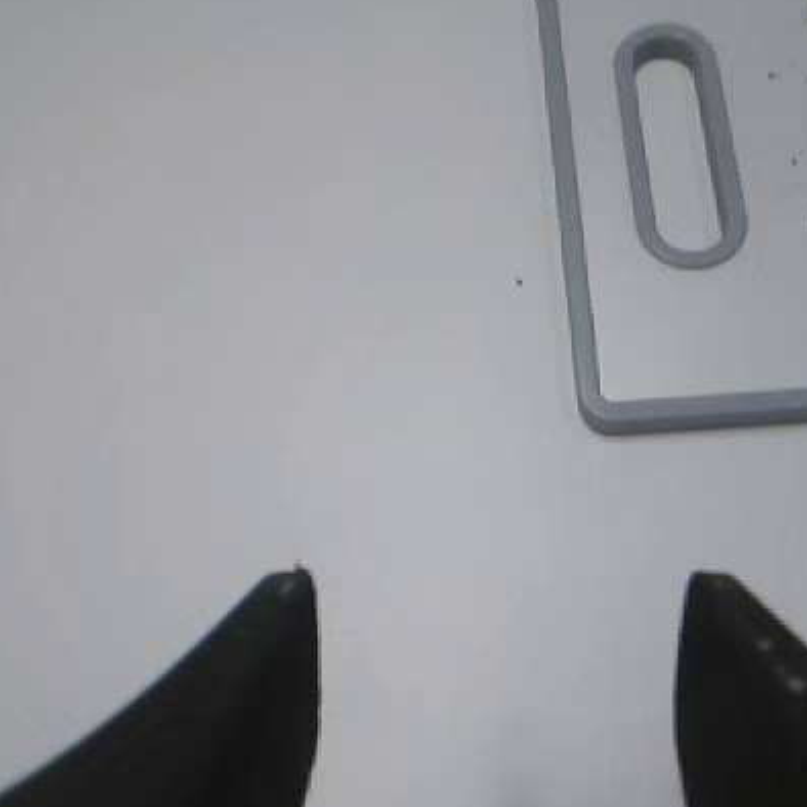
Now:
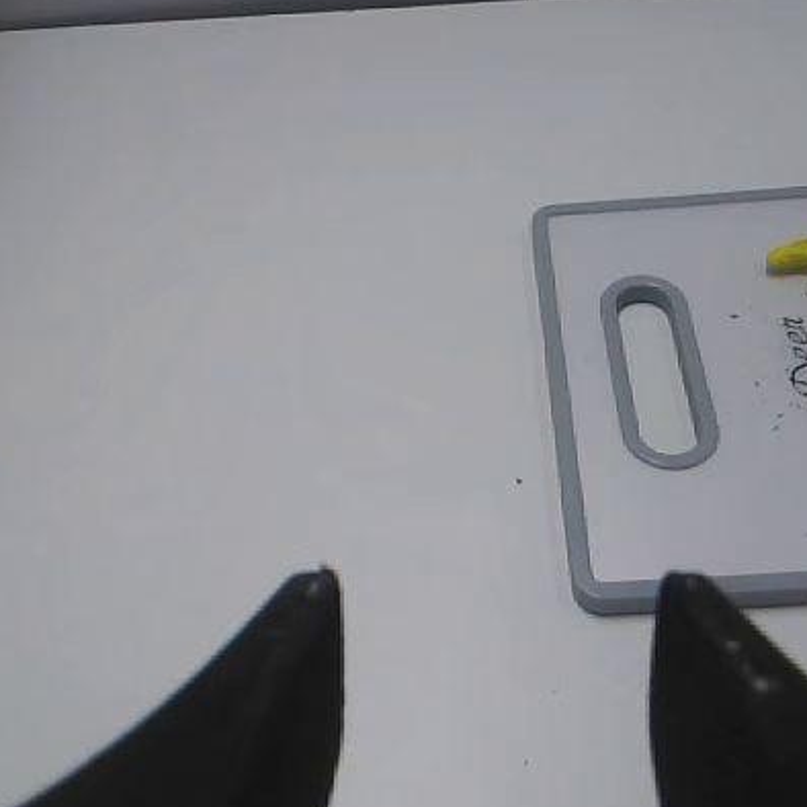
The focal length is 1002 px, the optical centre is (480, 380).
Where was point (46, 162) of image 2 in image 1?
out of view
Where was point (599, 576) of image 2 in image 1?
[608, 396]
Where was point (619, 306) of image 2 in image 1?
[637, 63]
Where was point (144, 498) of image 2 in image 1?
[100, 305]
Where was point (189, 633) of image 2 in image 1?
[164, 459]
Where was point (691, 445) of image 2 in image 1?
[715, 239]
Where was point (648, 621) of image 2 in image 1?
[660, 441]
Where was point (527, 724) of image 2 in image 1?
[530, 553]
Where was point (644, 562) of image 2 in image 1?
[658, 376]
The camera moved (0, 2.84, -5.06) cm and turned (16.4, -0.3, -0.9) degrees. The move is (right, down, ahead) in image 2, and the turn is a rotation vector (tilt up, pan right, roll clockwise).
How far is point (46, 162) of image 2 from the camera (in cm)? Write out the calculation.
In image 1: out of view, so can't triangulate
Estimated depth ≈ 57.3 cm
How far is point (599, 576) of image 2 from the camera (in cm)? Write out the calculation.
In image 1: (608, 396)
Lens distortion: small
Without the rotation = (608, 396) rotated by (-16.4, 0.3, 0.9) degrees = (617, 695)
Shift in y = 695 - 576 = 119 px
Pixels from centre = 695 - 380 = 315 px
Depth = (focal length · move down - pixels from centre · move ahead) / shift = (1002 · 2.84 - 315 · (-5.06)) / 119 = (2845.68 - (-1593.9)) / 119 = 4439.58 / 119 = 37.3 cm
